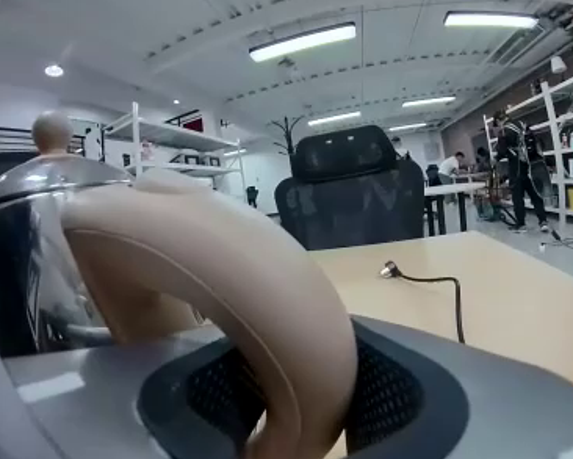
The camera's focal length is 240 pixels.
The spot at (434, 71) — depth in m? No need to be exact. 2.4 m
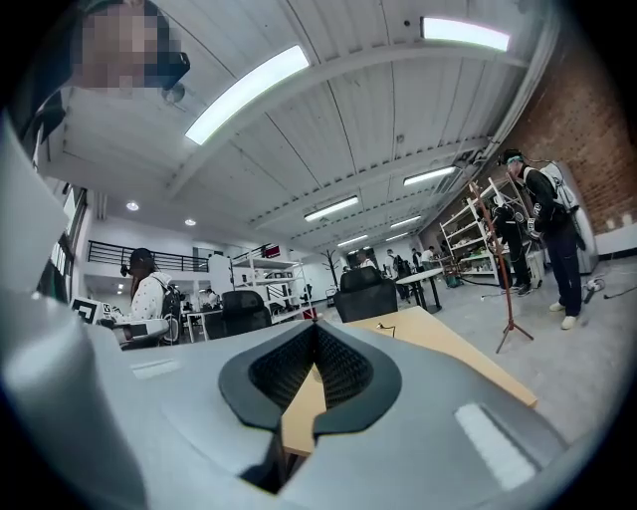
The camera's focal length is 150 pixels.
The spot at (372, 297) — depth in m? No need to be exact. 0.8 m
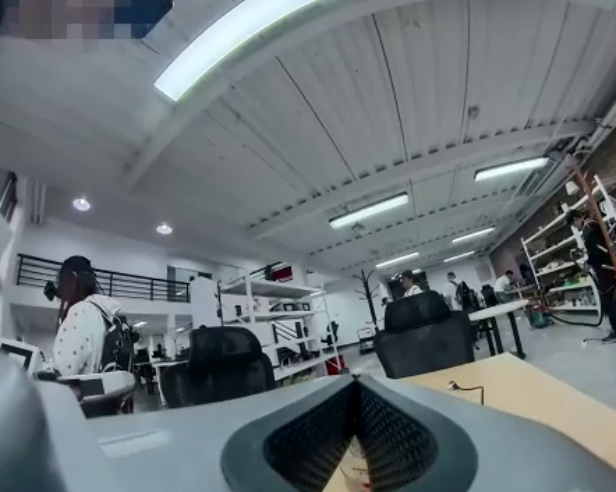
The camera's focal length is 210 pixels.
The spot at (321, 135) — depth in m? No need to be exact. 1.6 m
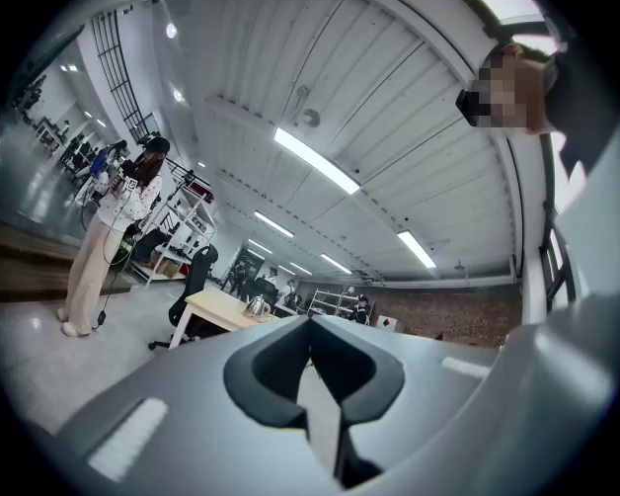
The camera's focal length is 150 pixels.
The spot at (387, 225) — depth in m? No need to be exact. 1.7 m
